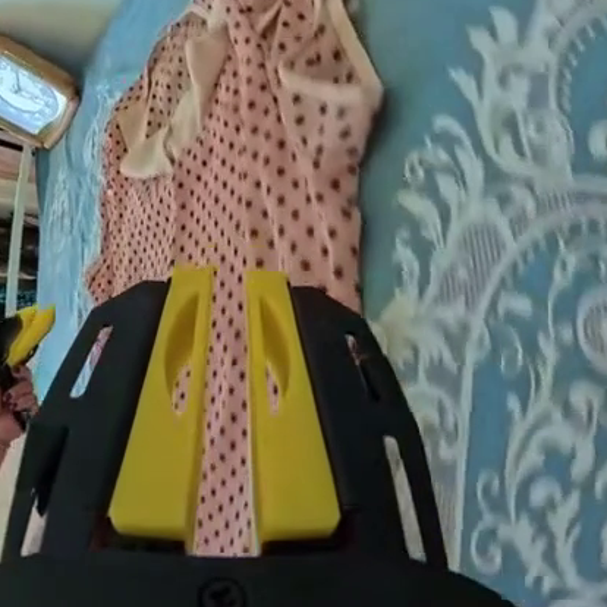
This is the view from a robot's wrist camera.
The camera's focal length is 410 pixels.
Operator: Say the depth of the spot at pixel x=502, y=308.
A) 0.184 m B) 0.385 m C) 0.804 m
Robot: A)
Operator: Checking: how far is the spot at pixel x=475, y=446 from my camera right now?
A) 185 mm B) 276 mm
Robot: A)
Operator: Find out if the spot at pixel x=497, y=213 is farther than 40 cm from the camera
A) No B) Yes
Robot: A)
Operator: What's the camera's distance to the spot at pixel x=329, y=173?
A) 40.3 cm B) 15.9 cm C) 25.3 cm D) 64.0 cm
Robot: C)
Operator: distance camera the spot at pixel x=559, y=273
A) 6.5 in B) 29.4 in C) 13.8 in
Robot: A)
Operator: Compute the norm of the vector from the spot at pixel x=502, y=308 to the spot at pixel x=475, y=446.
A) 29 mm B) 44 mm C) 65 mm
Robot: C)
